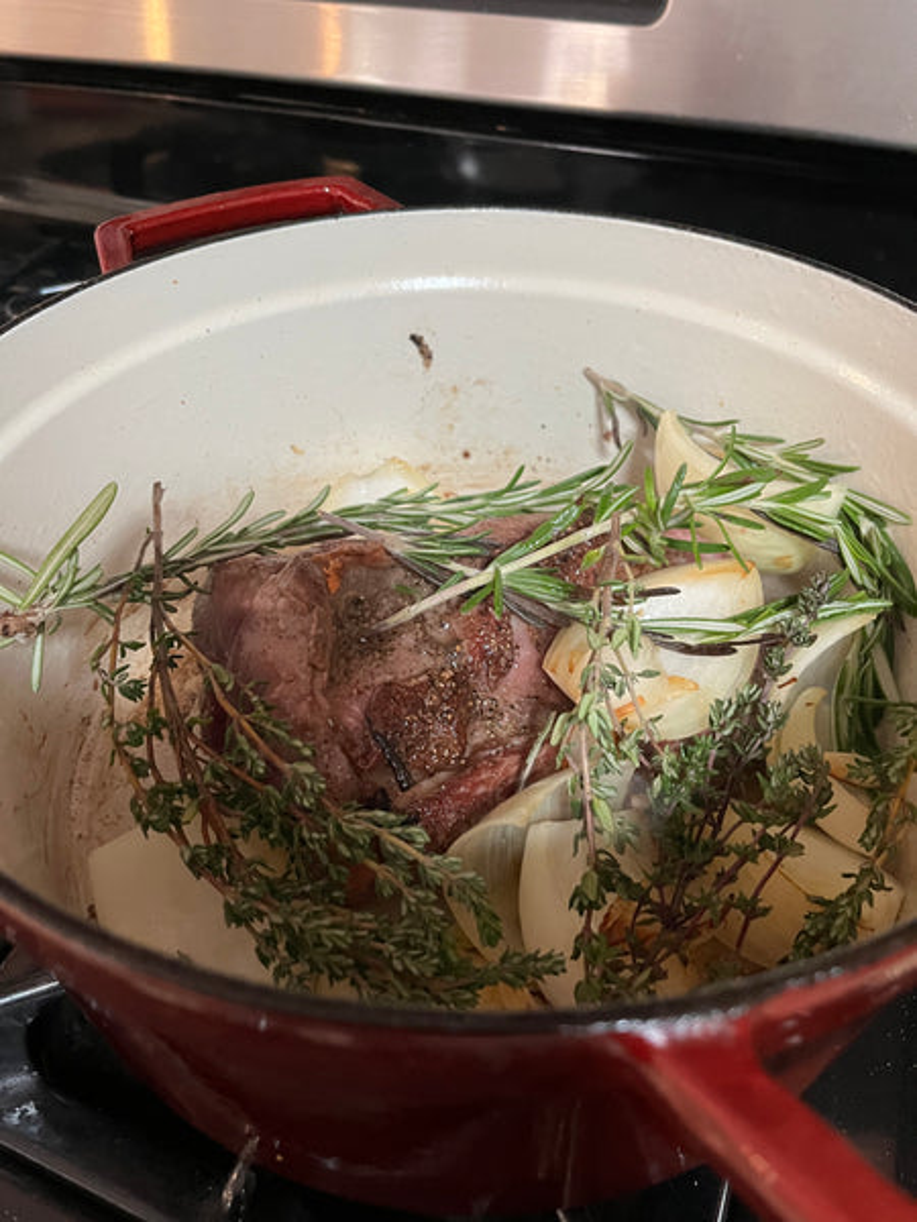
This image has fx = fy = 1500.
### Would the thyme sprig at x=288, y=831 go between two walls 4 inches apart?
yes

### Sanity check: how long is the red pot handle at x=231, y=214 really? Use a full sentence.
The estimated length of the red pot handle at x=231, y=214 is 3.7 inches.

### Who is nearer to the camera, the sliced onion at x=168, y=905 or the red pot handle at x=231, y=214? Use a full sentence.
For the sliced onion at x=168, y=905 versus the red pot handle at x=231, y=214, closer to the camera is the sliced onion.

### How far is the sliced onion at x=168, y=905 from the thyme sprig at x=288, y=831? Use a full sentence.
Taking depth into account, the sliced onion at x=168, y=905 and the thyme sprig at x=288, y=831 are 1.5 inches apart.

